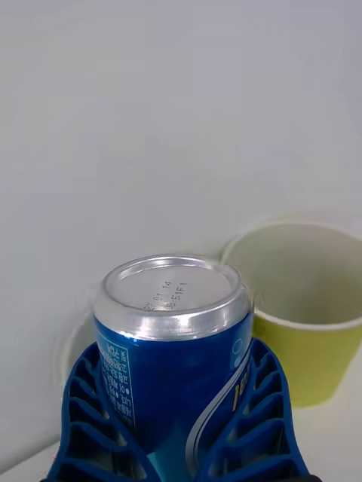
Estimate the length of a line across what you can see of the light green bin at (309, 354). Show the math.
Real span ~ 24.0 cm
Edge pixels: (279, 223), (344, 374)
Span in pixels = sqrt((344 - 279)**2 + (374 - 223)**2) = 164 px
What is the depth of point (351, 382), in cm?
49.6
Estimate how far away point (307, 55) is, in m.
0.36
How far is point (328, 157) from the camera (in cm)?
45.0
